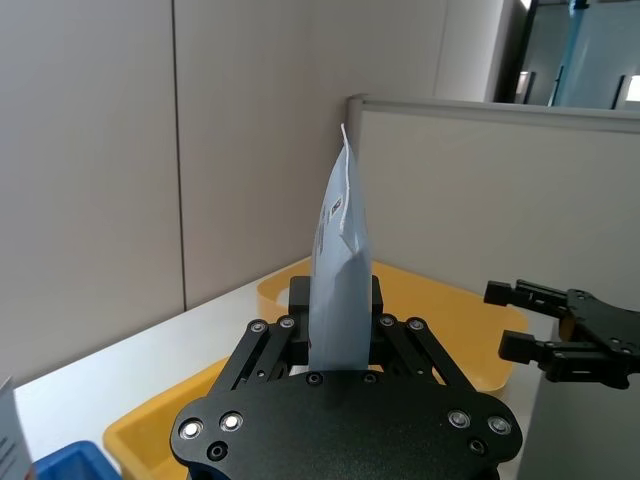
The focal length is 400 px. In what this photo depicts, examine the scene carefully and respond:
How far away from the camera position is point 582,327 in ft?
0.849

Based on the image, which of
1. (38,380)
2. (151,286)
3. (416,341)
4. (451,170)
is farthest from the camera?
(451,170)

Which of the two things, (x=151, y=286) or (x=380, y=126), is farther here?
(x=380, y=126)

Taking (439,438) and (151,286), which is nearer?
(439,438)

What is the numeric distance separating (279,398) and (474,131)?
723 millimetres

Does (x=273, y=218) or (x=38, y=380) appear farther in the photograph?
(x=273, y=218)

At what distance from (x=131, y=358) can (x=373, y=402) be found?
1.610 ft

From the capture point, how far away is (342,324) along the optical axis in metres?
0.131

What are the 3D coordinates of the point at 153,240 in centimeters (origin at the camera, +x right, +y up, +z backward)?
(-23.5, 0.0, -55.7)

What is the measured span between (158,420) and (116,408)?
0.109m

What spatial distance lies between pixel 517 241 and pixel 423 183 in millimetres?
211

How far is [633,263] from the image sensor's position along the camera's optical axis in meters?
0.631

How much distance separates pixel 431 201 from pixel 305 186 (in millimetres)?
262

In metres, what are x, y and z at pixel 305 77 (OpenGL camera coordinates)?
(-0.025, 0.294, -0.708)

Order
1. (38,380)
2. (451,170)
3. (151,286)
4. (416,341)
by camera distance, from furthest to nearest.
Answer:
(451,170) → (151,286) → (38,380) → (416,341)

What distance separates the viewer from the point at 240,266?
2.434 ft

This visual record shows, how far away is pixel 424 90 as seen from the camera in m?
1.178

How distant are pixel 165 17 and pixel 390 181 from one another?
533mm

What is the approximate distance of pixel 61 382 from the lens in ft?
1.497

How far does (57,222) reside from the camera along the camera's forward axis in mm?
435

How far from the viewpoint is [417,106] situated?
774mm

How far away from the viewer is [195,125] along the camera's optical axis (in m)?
0.548

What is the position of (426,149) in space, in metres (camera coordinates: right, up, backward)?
(0.215, 0.183, -0.789)
